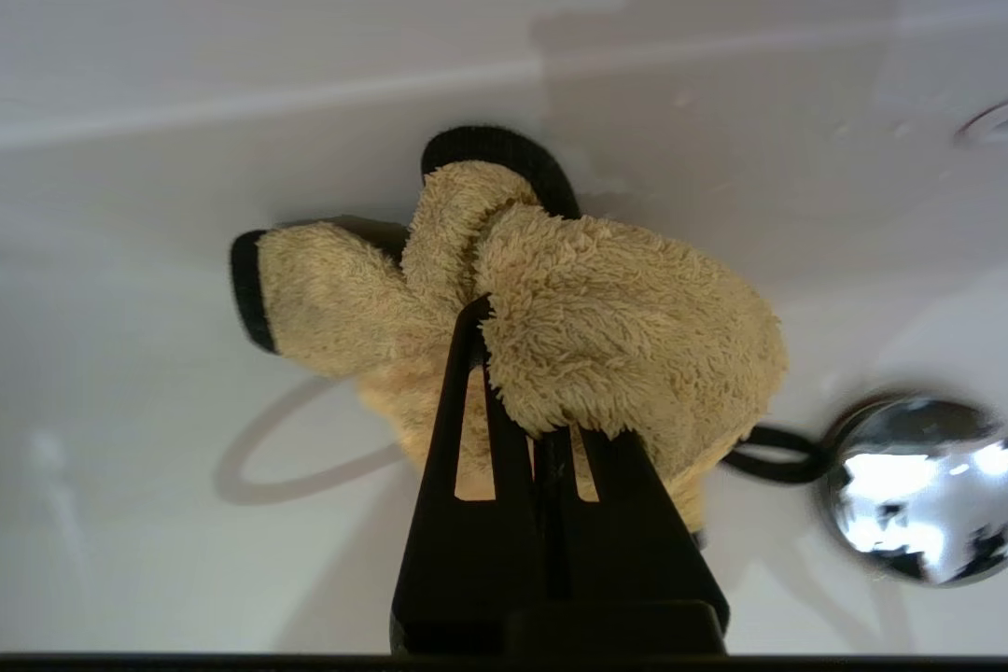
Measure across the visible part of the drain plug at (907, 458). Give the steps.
True size ≈ 6.1 cm
Endpoints: (844, 548), (950, 398)
Apparent size = √((950 − 844)² + (548 − 398)²) = 184 px
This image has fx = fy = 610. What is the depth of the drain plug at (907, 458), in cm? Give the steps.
Distance = focal length × true size / apparent size = 610 × 6.1 / 184 = 20.2 cm
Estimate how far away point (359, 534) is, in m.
0.23
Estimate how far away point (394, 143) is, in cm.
16.5
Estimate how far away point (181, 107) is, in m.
0.16
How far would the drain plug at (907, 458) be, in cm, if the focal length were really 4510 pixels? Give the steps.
Distance = focal length × true size / apparent size = 4510 × 6.1 / 184 = 149.5 cm
